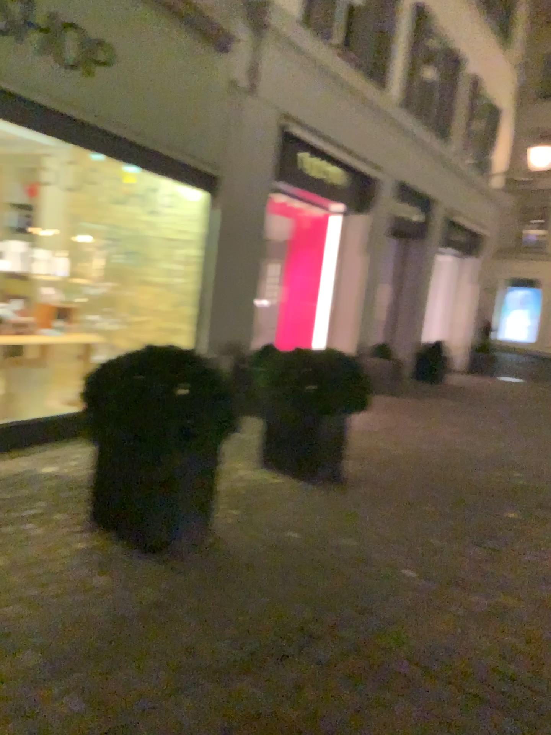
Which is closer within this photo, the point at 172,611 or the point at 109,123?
the point at 172,611

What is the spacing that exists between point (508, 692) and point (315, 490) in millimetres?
2072

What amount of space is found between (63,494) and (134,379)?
98 cm

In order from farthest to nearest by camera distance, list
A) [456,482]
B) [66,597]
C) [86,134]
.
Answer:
[456,482]
[86,134]
[66,597]

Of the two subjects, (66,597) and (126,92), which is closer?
(66,597)

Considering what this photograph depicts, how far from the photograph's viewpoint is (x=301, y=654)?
237 centimetres

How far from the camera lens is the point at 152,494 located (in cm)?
314

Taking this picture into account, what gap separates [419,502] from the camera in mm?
4254

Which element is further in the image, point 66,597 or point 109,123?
point 109,123

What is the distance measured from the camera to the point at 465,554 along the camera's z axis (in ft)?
11.5

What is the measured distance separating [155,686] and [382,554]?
1.60 meters

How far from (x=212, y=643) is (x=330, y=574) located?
2.78ft

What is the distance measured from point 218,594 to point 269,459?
2008mm

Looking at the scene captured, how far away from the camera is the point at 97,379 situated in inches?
128

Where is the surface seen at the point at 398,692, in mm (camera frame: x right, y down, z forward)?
(446, 1192, 2207)

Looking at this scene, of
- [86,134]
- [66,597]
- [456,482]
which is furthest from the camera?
[456,482]

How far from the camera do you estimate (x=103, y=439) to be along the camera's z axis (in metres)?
3.26

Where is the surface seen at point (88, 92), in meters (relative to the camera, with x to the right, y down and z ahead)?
(-1.28, -1.85, 4.25)

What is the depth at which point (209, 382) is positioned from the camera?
3135 millimetres

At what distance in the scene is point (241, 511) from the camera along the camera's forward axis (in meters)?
3.69

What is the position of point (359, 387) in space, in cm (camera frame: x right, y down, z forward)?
(61, 20, 444)

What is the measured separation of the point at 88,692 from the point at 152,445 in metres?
1.24

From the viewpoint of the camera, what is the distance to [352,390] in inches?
174
